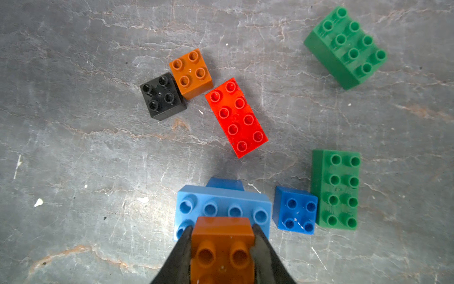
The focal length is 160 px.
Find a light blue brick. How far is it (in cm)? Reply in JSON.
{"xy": [221, 205], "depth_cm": 10.4}
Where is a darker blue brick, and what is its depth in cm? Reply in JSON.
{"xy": [224, 183], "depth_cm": 15.0}
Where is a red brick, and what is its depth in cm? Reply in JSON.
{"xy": [236, 117], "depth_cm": 14.5}
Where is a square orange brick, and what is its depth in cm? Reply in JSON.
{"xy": [222, 248], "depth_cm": 7.8}
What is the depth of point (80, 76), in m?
0.174
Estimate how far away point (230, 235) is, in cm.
7.9
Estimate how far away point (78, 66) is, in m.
0.175
